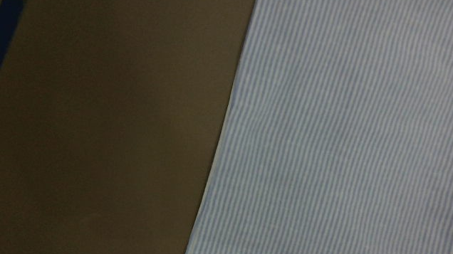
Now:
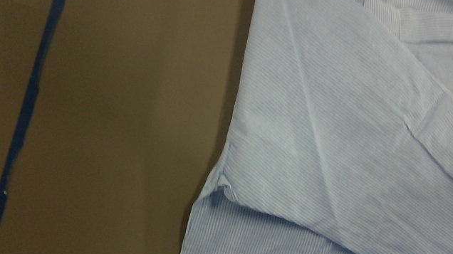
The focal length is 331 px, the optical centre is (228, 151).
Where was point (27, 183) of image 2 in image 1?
out of view
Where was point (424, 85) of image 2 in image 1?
out of view
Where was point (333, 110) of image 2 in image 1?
out of view
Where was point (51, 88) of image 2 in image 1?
out of view
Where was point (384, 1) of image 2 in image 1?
out of view
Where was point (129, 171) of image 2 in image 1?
out of view
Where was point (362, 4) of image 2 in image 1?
out of view
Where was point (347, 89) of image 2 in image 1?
out of view
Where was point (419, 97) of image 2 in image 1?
out of view
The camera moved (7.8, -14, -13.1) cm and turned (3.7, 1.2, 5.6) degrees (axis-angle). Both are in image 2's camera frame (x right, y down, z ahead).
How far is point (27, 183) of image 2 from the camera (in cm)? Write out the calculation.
Match in image 1: out of view, so can't triangulate
Estimated depth ≈ 28.3 cm
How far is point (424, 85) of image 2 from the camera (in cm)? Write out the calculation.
Match in image 1: out of view, so can't triangulate
Estimated depth ≈ 33.2 cm
